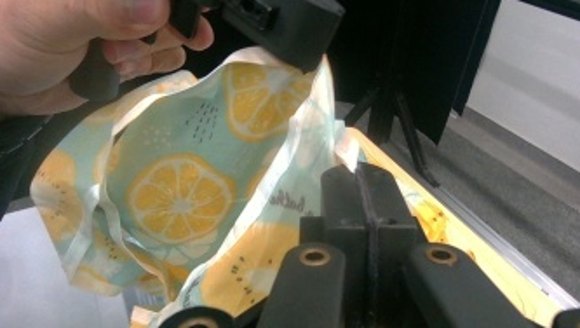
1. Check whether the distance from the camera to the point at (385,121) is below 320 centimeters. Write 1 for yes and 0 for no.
1
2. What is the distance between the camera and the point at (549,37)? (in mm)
1449 millimeters
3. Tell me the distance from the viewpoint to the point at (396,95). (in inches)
62.7 inches
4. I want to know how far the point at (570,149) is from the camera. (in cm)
150.7 centimeters
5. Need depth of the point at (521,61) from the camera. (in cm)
158.3 centimeters
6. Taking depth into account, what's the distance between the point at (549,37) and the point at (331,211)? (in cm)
178.9 centimeters
